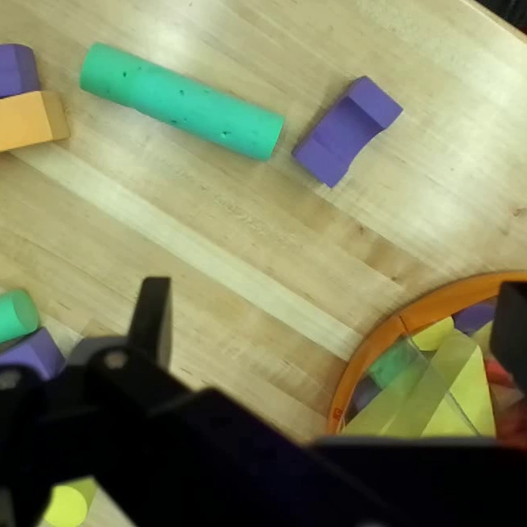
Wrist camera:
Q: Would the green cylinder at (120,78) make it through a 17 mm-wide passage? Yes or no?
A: No
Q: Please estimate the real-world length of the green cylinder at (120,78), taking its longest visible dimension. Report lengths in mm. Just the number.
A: 155
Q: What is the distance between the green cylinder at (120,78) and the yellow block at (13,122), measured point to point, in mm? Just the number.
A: 88
